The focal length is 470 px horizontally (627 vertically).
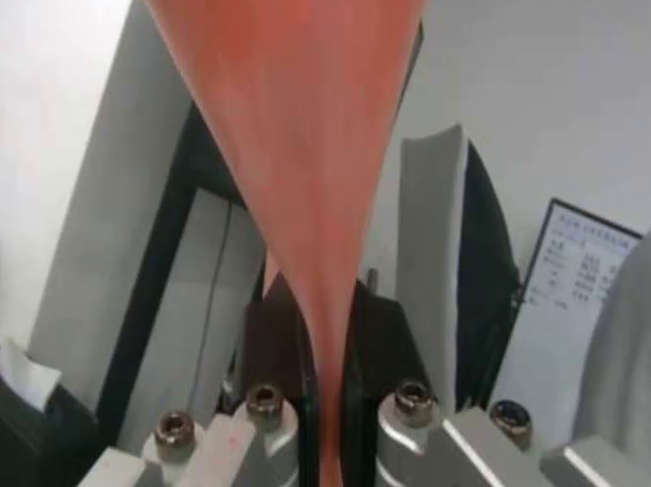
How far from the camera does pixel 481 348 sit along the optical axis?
5.328 feet

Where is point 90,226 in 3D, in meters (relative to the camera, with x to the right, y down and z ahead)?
(-0.416, -0.023, 0.801)

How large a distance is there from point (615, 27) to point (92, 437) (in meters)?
2.741

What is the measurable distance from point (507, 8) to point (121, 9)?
7.811 feet

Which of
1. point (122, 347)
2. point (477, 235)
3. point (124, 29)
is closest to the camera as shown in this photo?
point (124, 29)

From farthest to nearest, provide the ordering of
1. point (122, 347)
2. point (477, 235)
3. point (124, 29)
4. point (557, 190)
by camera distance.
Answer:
1. point (557, 190)
2. point (477, 235)
3. point (122, 347)
4. point (124, 29)

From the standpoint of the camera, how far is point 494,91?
2.610 m

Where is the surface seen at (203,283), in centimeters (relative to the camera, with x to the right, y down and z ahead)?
(-27.4, 6.8, 104.3)

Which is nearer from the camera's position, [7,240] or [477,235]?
[7,240]

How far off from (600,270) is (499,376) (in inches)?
21.79

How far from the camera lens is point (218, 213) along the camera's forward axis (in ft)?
3.351

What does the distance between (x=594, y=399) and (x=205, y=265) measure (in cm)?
78.6

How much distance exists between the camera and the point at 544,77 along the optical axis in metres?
2.557

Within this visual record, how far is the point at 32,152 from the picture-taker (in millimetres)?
776

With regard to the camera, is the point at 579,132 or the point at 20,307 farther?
the point at 579,132

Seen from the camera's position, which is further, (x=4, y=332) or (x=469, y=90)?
(x=469, y=90)

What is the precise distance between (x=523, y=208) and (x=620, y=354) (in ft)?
5.618

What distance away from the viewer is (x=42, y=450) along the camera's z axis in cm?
59.4

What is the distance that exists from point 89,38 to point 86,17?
0.028m

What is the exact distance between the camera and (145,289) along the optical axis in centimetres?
83.9

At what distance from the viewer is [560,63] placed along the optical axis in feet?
8.342

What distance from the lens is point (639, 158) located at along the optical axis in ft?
7.984

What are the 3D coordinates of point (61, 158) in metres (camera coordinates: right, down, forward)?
(-0.444, -0.107, 0.756)
